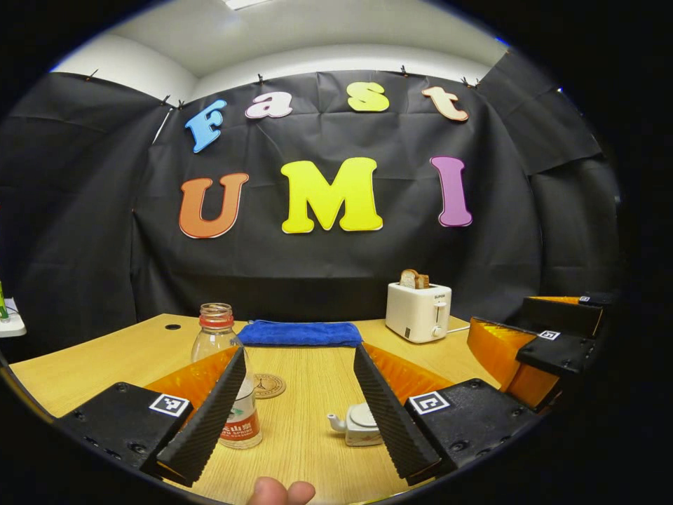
viewer distance to the spot at pixel x=389, y=383 = 9 cm
measured depth of the spot at pixel x=410, y=312 = 52 cm
camera range to the spot at pixel x=275, y=252 = 70 cm
the spot at pixel x=155, y=163 depth value = 70 cm
the spot at pixel x=456, y=118/the spot at pixel x=459, y=358 closer to camera = the spot at pixel x=459, y=358
